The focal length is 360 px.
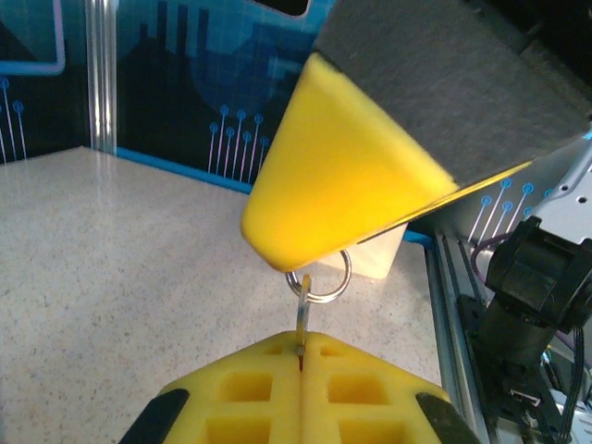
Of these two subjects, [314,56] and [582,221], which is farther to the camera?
[582,221]

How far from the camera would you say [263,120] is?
70.0 cm

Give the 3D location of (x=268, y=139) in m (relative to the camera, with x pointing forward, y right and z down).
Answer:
(0.711, -0.054, -0.162)

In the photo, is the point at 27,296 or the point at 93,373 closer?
the point at 93,373

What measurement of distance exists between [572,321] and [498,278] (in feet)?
0.212

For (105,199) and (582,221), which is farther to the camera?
(105,199)

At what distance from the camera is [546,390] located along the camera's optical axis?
346mm

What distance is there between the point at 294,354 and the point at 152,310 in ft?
1.050

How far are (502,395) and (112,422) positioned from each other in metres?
0.333

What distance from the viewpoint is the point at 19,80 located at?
601mm

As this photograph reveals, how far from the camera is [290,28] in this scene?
626mm

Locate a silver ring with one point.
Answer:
(326,277)

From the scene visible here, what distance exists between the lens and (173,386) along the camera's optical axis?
2.57 inches

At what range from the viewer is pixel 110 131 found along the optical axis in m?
0.779

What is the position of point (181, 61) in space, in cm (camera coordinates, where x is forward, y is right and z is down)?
(69.9, -22.3, -31.3)

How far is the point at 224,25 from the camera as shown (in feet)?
2.143

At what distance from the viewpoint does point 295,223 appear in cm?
6.9

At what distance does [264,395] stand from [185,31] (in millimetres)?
749

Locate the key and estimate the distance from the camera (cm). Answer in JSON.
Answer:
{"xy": [302, 314], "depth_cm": 8.8}
